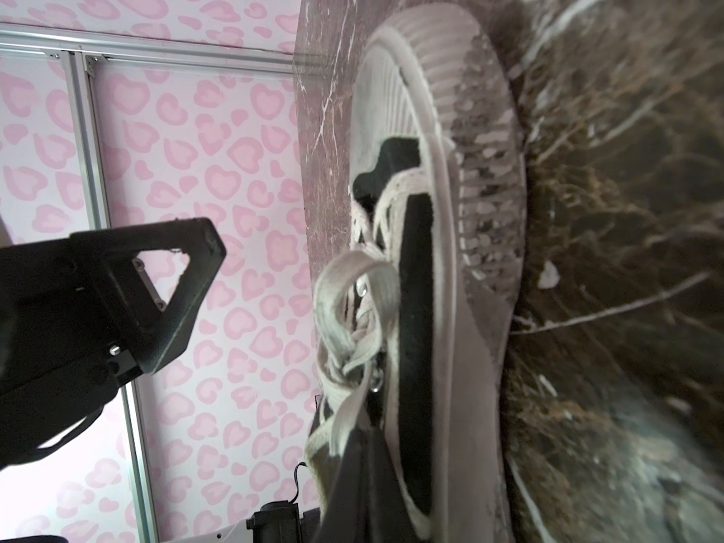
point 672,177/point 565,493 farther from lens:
point 565,493
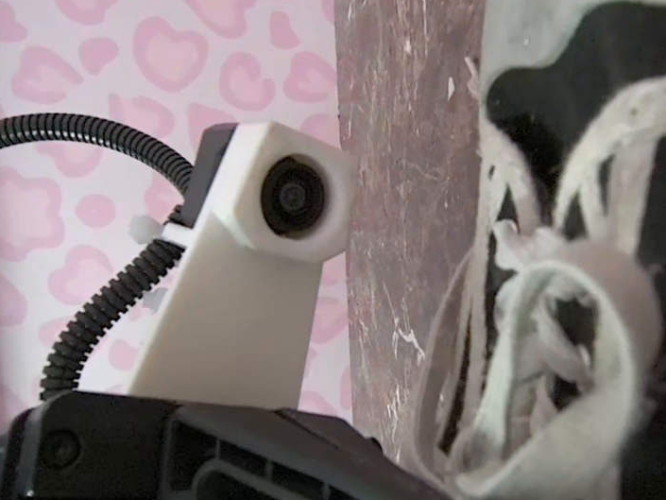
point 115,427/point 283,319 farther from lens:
point 283,319
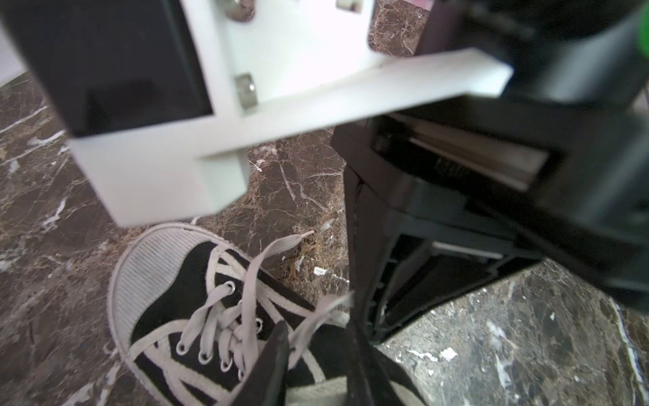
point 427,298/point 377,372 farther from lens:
point 427,298
